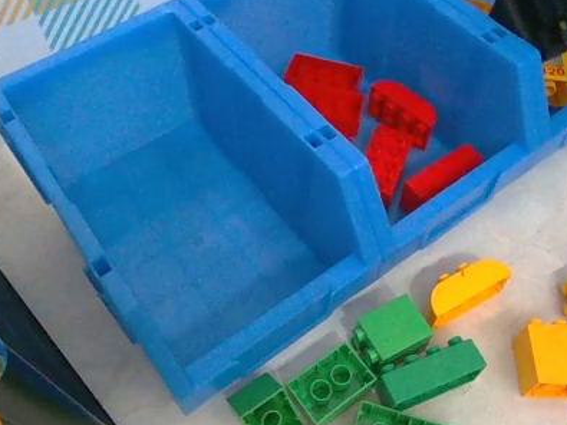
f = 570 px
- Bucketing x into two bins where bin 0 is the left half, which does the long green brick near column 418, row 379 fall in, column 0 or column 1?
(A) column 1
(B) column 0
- A
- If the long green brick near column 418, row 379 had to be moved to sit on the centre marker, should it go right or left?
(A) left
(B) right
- A
